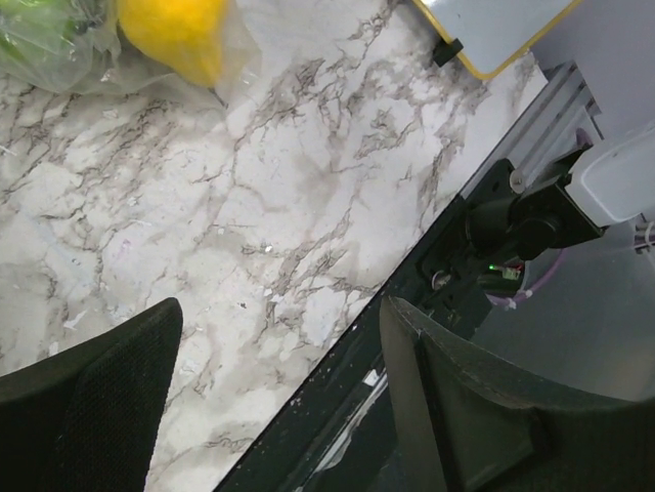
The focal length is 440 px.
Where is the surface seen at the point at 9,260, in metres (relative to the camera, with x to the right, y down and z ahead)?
(-0.219, 0.010, 0.291)

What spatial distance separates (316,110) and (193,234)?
171 millimetres

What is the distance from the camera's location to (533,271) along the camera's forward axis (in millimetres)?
579

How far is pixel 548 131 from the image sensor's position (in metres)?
0.614

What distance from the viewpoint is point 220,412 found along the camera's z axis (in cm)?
36.2

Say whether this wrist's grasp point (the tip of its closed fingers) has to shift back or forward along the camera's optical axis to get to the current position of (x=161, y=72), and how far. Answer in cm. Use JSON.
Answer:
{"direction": "forward", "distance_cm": 15.1}

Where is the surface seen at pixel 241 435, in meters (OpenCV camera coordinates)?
(-0.073, 0.160, 0.369)

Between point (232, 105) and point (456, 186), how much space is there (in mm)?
274

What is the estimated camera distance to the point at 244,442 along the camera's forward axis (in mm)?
370

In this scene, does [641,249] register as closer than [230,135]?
No

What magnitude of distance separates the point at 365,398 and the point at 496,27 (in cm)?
41.2

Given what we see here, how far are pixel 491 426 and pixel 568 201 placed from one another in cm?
37.5

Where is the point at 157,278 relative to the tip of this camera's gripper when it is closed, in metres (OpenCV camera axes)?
(-0.118, 0.005, 0.194)

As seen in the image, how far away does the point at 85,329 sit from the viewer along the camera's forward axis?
1.027ft

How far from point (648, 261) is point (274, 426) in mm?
668

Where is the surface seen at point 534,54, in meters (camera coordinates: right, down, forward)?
(0.300, -0.277, 0.659)

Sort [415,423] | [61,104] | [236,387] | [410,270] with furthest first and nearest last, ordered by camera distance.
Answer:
[410,270], [236,387], [61,104], [415,423]

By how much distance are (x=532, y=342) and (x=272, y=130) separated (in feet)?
1.369

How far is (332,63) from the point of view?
1.447ft

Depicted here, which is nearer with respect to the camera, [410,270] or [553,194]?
[553,194]

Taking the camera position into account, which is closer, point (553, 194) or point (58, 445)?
point (58, 445)

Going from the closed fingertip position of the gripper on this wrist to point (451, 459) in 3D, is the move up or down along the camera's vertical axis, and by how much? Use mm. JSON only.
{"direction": "down", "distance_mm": 20}

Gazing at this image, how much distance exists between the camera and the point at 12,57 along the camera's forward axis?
9.94 inches

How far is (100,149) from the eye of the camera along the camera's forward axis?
326 millimetres

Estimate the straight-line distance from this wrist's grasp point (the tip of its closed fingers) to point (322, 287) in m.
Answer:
0.273

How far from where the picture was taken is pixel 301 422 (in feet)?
1.310

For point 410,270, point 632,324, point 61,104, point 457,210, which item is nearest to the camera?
point 61,104
